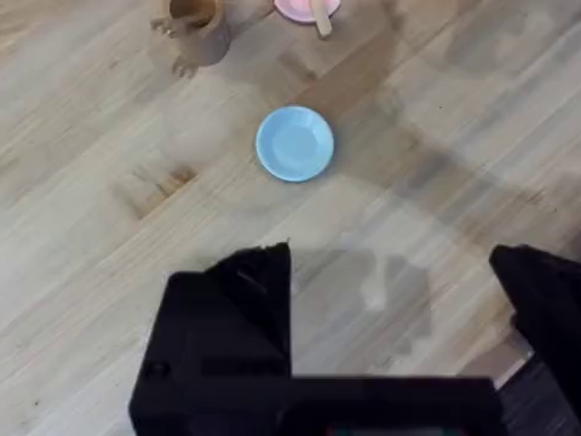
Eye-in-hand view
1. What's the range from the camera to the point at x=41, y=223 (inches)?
I'd say 17 inches.
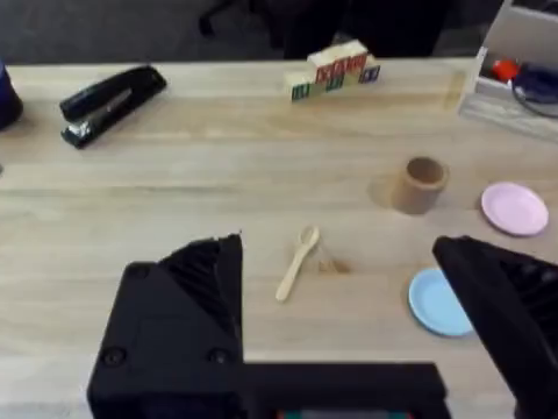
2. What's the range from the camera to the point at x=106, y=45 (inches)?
I'd say 85 inches.
